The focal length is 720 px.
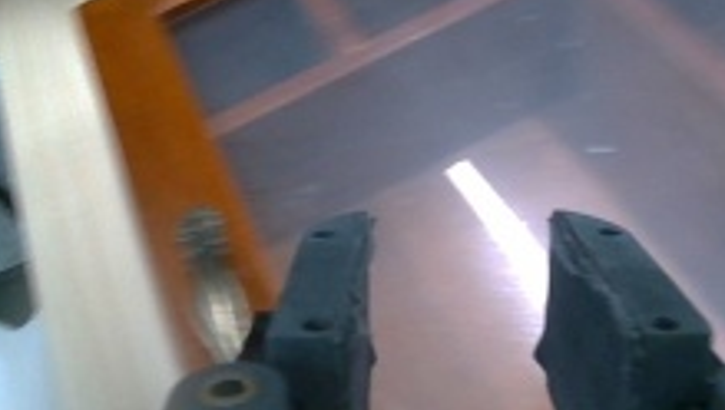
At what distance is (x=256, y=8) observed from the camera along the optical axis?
23.0 cm

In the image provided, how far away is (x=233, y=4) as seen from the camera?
0.233 meters

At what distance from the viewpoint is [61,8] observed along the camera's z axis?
0.338 m

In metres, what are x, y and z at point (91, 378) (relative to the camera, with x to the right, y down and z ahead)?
(-0.080, 0.052, 0.217)

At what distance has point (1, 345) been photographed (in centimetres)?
34.0

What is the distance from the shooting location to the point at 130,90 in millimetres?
211

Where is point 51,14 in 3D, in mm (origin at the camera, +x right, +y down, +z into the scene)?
(-141, -86, 336)

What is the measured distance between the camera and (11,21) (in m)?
0.342

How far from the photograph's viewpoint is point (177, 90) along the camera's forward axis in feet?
0.680

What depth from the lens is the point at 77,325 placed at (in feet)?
0.754

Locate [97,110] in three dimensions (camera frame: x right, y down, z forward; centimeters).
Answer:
(-10.3, -3.7, 28.9)

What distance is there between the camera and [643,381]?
2.84 inches
